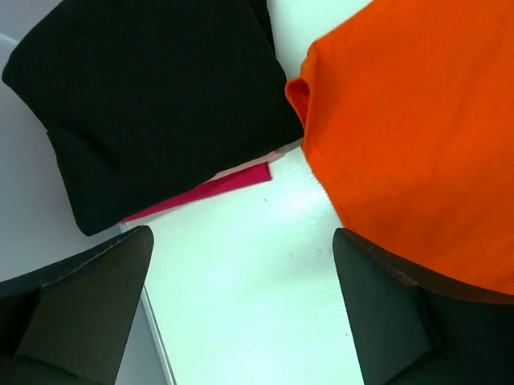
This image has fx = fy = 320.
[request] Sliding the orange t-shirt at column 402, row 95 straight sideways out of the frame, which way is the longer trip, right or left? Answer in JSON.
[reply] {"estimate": "left"}
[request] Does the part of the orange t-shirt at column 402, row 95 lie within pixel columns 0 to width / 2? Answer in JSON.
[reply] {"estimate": "no"}
